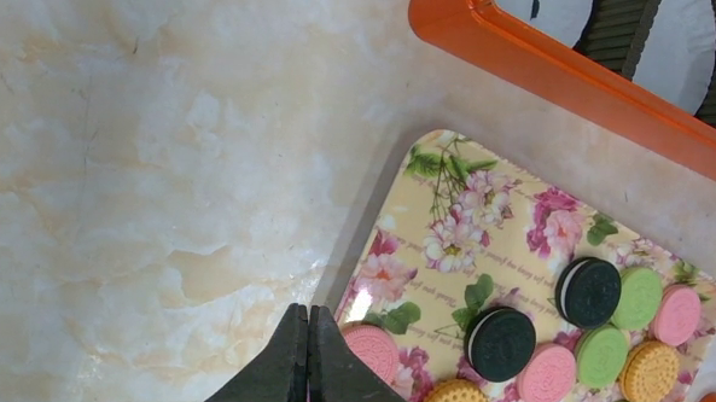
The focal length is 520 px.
Query: Which side of centre would the pink cookie at x=543, y=382 appear on in a copy of this photo wrongly mirrored left-to-right twice, right or left?
Result: Right
Query: Should a rope on the black cookie at x=501, y=332 be pulled rightwards to centre it in the frame?
Result: No
Query: Suppose a half-photo thumbnail must exclude the part of the floral tray at x=479, y=233. Which half, left or right, should it show?
Result: Left
